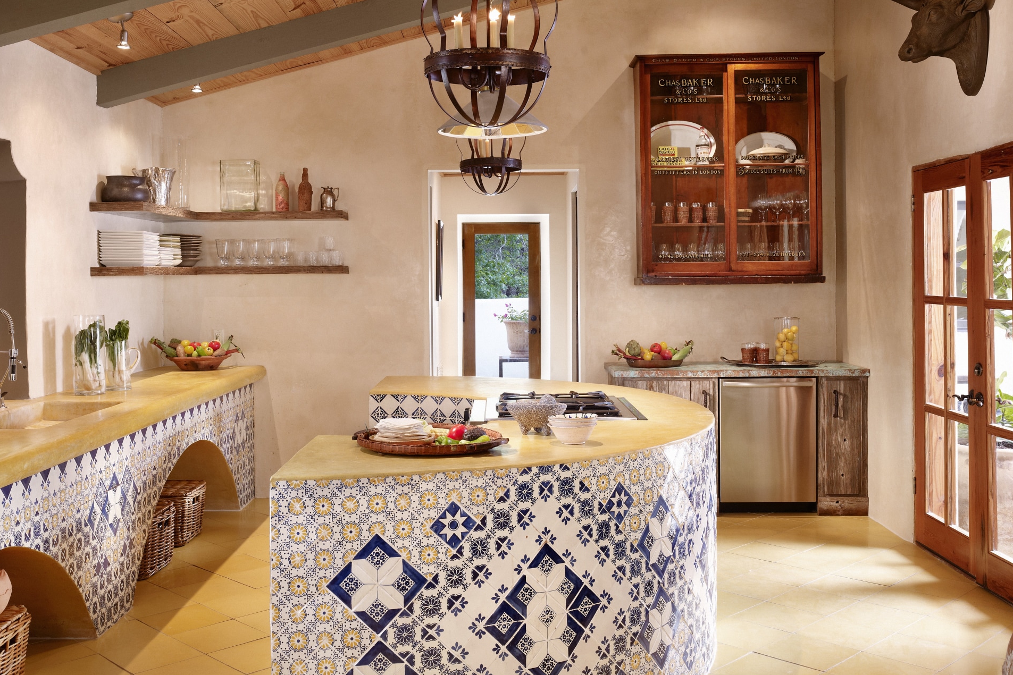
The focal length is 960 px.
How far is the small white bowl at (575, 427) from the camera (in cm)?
299.6
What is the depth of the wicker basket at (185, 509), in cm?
539.8
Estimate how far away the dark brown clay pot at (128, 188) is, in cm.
533.2
